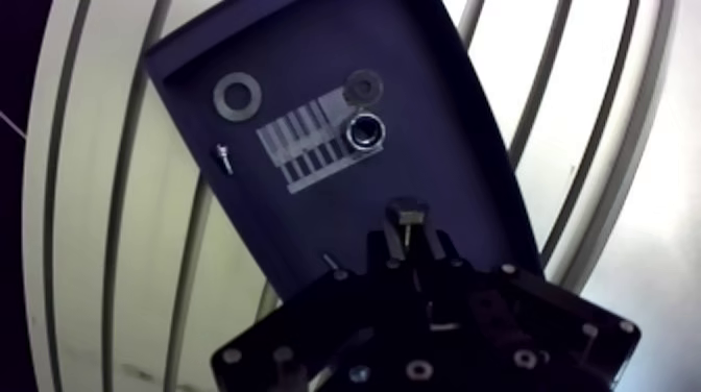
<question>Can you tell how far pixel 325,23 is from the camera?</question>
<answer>6.9 inches</answer>
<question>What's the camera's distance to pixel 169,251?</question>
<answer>8.4 inches</answer>
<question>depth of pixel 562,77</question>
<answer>7.4 inches</answer>
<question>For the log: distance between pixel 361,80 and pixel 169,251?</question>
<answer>5.5 inches</answer>
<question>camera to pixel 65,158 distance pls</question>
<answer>7.6 inches</answer>
